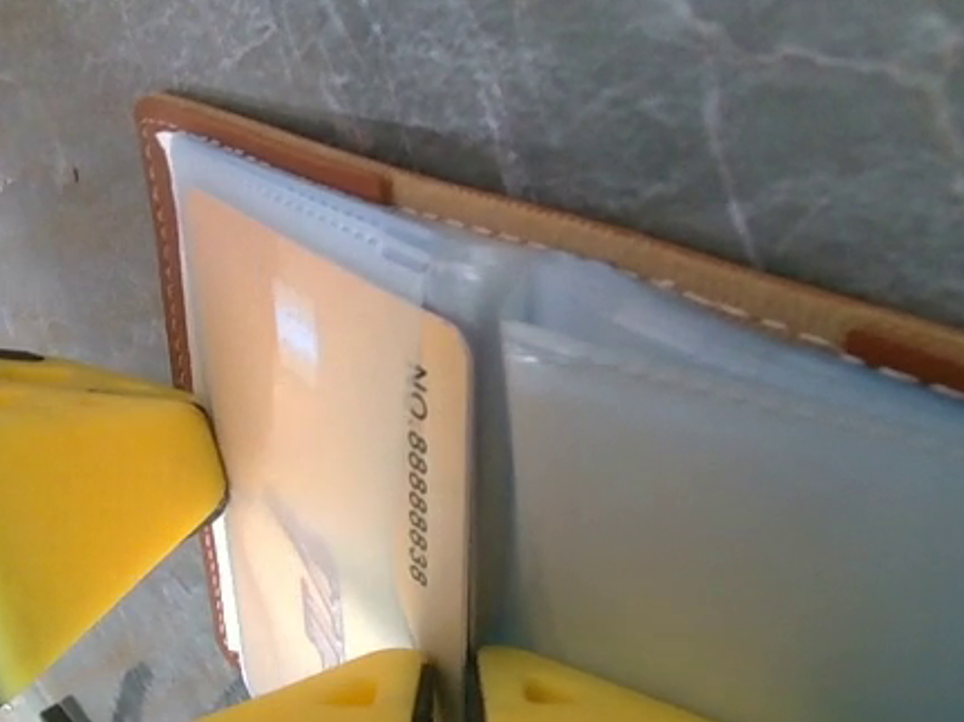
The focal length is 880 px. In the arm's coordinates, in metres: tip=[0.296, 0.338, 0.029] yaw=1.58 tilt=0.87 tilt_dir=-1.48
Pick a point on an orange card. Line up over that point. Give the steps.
Orange card: pixel (316, 432)
Going straight down, the gripper lands at: (450, 685)
Offset right in the picture ≈ -0.023 m
Offset up in the picture ≈ 0.021 m
Picture right, in the arm's axes = (cos(yaw), sin(yaw)) = (cos(1.58), sin(1.58)) = (-0.009, 1.000)
Picture up, in the arm's axes = (-sin(yaw), cos(yaw)) = (-1.000, -0.009)
Move = offset right × picture right + offset up × picture up = -0.023 × (-0.009, 1.000) + 0.021 × (-1.000, -0.009) = (-0.021, -0.023) m
Target = tip + move = (0.296, 0.338) + (-0.021, -0.023) = (0.275, 0.315) m
Length of the move = √((-0.021)² + (-0.023)²) = 0.031 m
Already lined up (within 0.02 m)? 0.031 ≥ 0.02, so no
